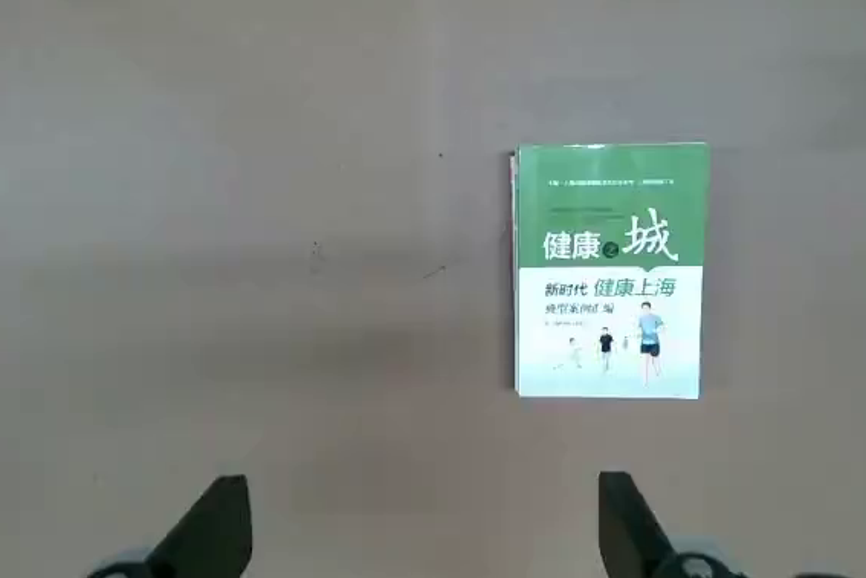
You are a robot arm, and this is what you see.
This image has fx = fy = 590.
* **the green-and-white cover observed depth (cm):** 55.0
* **object width the green-and-white cover (cm):** 17.3
